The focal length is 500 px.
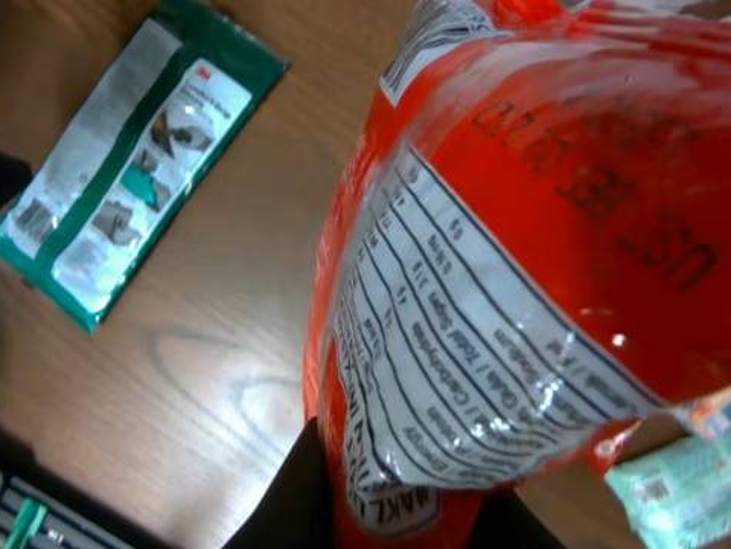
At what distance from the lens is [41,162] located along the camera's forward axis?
47.1 centimetres

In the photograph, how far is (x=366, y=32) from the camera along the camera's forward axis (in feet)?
1.423

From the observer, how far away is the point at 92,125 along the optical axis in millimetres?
450

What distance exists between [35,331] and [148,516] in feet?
0.672

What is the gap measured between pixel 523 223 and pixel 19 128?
56.1 cm

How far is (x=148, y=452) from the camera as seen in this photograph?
463 millimetres

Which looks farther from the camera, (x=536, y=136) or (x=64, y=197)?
(x=64, y=197)

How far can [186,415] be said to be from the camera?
457mm

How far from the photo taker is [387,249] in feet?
0.227

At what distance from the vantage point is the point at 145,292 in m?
0.460

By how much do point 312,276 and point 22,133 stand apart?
314mm

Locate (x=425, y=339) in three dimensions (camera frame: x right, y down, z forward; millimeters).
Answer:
(8, 8, 62)

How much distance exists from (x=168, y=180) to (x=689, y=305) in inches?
17.55

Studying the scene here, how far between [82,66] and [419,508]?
535 millimetres

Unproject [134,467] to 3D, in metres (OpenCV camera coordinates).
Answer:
(-0.215, 0.180, 0.464)

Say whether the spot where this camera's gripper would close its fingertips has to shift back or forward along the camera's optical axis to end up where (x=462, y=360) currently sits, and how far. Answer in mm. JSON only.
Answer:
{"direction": "back", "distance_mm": 37}

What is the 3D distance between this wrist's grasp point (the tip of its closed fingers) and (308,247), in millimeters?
356

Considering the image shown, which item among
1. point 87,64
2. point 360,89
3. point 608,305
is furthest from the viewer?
point 87,64

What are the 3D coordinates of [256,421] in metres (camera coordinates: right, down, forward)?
(-0.098, 0.133, 0.449)

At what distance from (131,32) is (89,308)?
0.258 metres

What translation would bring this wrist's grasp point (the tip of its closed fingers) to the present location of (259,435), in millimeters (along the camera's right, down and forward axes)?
(-97, 111, 354)

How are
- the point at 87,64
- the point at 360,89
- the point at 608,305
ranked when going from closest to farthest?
the point at 608,305 → the point at 360,89 → the point at 87,64

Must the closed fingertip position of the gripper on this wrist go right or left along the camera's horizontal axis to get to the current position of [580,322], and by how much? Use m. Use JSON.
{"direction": "right", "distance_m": 0.020}

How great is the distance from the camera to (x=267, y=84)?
1.420ft

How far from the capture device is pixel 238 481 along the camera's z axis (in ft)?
1.482

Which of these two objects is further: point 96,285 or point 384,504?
point 96,285

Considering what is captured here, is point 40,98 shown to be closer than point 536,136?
No
